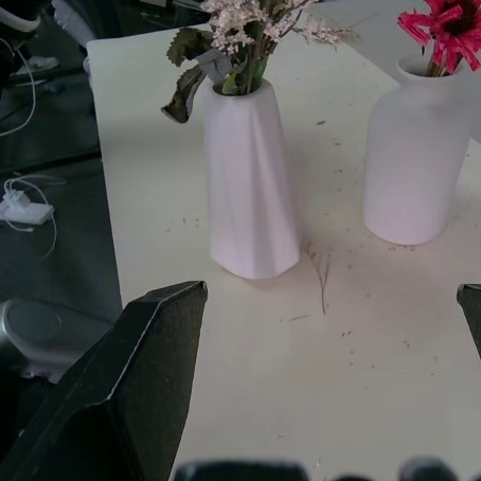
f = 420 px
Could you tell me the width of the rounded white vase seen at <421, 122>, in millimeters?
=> 71 mm.
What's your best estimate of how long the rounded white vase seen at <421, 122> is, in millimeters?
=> 133 mm.
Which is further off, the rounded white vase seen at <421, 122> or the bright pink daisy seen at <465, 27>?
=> The rounded white vase.
